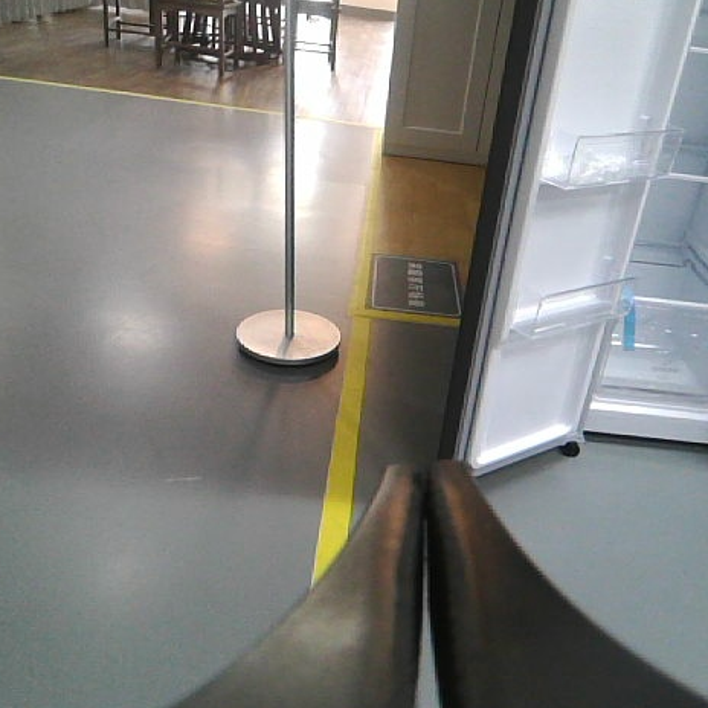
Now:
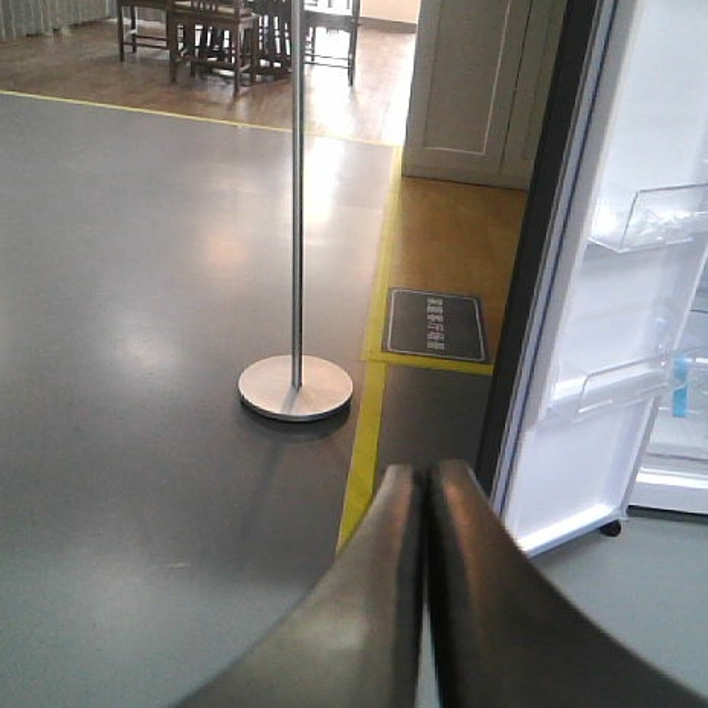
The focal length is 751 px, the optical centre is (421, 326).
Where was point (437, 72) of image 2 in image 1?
[415, 55]
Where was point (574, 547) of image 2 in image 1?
[537, 465]
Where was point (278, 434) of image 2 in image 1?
[274, 375]
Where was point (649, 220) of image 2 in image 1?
[590, 162]
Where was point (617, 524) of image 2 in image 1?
[575, 445]
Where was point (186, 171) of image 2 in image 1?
[176, 150]
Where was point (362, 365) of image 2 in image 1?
[349, 319]
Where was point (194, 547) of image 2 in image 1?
[203, 464]
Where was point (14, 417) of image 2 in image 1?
[33, 361]
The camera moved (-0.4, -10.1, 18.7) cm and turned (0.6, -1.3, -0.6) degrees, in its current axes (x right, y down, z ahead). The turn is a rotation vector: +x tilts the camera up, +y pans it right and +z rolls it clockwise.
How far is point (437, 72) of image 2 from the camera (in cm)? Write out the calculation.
Same point in image 1: (415, 55)
Lens distortion: small
With the camera's turn undone = (415, 55) rotated by (-0.6, 1.3, 0.6) degrees = (435, 64)
Disparity in y = 64 − 72 = -8 px, too small to triangulate
Estimated depth ≈ 359.6 cm
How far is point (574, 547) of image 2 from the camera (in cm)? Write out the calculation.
Same point in image 1: (537, 465)
Lens distortion: small
With the camera's turn undone = (537, 465) rotated by (-0.6, 1.3, 0.6) degrees = (553, 475)
Disparity in y = 475 − 547 = -72 px
Pixels from centre = 475 − 326 = 149 px
Depth = (focal length × move down − pixels from centre × move ahead) ÷ disparity = (751 × (-10.1) − 149 × 18.7) ÷ (-72) = (-7585.1 − 2786.3) ÷ (-72) = -10371.4 ÷ (-72) = 144.0 cm
